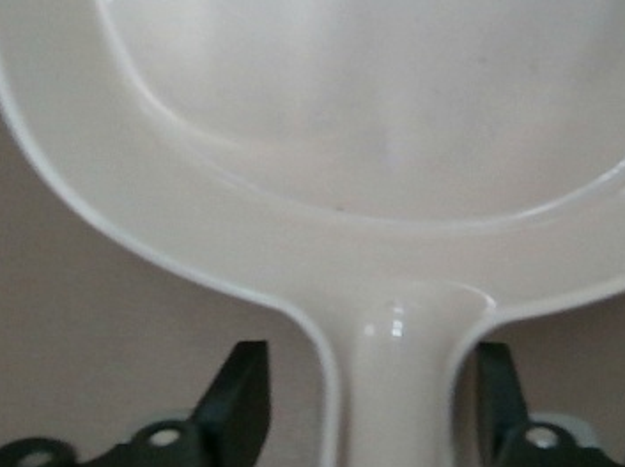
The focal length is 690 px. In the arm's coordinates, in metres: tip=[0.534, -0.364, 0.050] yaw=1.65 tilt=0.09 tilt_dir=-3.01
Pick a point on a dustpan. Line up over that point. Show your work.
Dustpan: pixel (408, 50)
Where the gripper would land: (369, 404)
Gap right in the image: about 0.010 m
Gap up in the image: about 0.091 m
Image right, in the arm's axes = (cos(yaw), sin(yaw)) = (cos(1.65), sin(1.65)) = (-0.079, 0.997)
Image up, in the arm's axes = (-sin(yaw), cos(yaw)) = (-0.997, -0.079)
Move = gap right * image right + gap up * image up = 0.010 * (-0.079, 0.997) + 0.091 * (-0.997, -0.079) = (-0.092, 0.003) m
Target = tip + move = (0.534, -0.364) + (-0.092, 0.003) = (0.442, -0.361) m
Distance to move = sqrt((-0.092)^2 + 0.003^2) = 0.092 m
Lined up before the move (within 0.02 m)? 0.092 >= 0.02, so no
